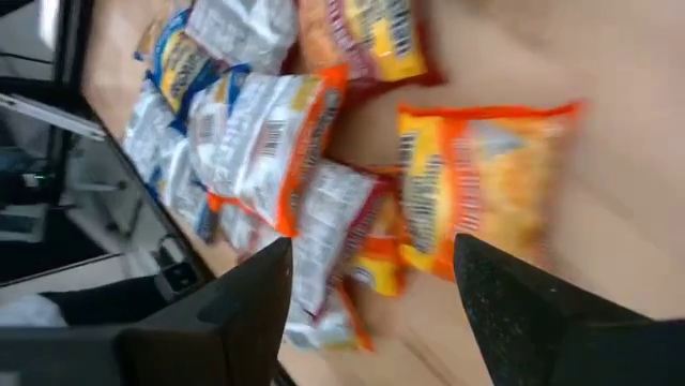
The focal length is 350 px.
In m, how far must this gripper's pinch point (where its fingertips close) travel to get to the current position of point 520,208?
0.171

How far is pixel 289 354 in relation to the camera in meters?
0.421

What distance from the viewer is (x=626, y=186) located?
0.206 meters

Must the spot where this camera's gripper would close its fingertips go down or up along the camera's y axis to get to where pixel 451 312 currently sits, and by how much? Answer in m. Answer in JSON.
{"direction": "down", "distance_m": 0.080}

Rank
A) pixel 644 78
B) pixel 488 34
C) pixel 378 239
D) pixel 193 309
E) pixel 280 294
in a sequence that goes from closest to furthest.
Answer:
pixel 193 309 → pixel 280 294 → pixel 644 78 → pixel 488 34 → pixel 378 239

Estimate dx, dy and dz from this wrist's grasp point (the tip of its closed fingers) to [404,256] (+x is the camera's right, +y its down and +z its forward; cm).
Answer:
(4.1, 3.4, 18.1)

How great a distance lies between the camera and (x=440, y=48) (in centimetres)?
25.5

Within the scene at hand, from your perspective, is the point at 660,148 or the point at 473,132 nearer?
the point at 660,148

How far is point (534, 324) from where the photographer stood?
68 millimetres

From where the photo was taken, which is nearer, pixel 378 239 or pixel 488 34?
pixel 488 34

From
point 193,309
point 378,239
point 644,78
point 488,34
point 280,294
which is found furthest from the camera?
point 378,239

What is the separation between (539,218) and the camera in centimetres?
23.6

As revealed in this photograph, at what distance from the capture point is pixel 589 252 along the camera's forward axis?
0.223 m

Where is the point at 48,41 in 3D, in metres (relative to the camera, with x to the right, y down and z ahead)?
(-0.528, -0.275, 0.615)

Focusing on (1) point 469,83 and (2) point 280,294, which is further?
(1) point 469,83

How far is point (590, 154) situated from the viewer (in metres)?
0.214

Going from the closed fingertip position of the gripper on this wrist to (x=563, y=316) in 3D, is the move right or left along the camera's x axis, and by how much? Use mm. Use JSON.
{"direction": "right", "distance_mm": 28}

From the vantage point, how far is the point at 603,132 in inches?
8.19

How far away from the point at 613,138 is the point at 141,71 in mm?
567

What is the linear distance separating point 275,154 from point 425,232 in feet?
0.440

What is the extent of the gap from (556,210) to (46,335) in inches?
10.27

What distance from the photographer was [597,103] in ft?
0.679

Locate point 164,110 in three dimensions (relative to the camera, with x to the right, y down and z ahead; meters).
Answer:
(-0.230, -0.107, 0.443)

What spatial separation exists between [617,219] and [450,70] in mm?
146

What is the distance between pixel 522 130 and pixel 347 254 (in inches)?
6.14

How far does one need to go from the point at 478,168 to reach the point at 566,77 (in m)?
0.076

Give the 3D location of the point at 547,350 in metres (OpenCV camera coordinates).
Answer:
(0.039, 0.029, 0.064)
